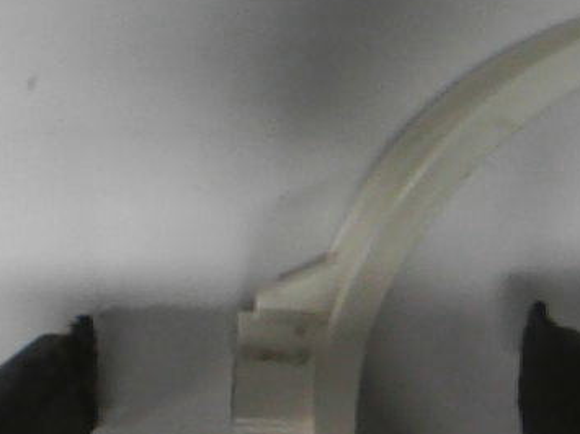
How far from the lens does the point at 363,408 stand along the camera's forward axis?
133mm

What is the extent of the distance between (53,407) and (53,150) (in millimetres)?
39

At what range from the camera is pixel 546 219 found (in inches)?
5.17

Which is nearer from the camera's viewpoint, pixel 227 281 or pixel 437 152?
pixel 437 152

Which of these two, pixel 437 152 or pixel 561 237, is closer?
pixel 437 152

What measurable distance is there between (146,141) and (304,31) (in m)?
0.03

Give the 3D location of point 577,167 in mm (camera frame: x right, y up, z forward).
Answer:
(47, 8, 130)

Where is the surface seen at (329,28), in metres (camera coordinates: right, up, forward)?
(0.006, 0.029, 0.122)

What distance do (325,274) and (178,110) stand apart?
0.03m

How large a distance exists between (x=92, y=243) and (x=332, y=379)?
0.04 m

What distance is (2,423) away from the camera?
0.297ft

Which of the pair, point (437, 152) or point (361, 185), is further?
point (361, 185)

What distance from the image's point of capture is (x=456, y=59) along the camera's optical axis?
0.12 meters

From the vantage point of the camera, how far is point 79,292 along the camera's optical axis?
0.417 ft

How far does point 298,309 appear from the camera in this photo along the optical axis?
118 millimetres

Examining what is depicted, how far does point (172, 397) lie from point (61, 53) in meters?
0.06

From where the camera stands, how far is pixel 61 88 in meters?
0.12

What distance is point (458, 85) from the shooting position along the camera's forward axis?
12.4 centimetres

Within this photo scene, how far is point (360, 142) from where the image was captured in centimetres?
12.6

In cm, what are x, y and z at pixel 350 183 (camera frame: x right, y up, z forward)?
(1.0, 0.5, 12.7)
